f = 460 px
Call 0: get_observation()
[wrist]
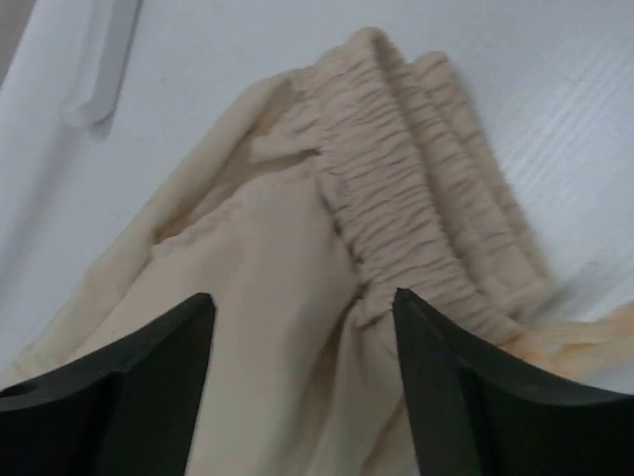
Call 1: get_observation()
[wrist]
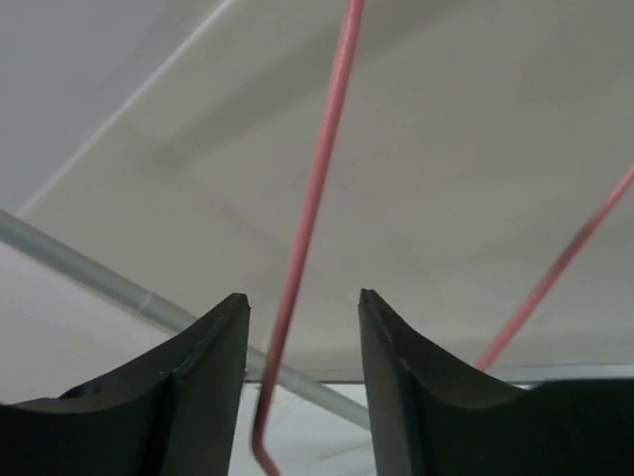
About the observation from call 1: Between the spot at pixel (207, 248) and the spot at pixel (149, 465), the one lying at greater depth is the spot at pixel (207, 248).
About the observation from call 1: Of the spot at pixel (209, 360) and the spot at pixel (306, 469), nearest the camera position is the spot at pixel (209, 360).
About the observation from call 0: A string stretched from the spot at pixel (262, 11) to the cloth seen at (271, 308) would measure 19 cm.
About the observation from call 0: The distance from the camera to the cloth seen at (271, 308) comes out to 20 cm.
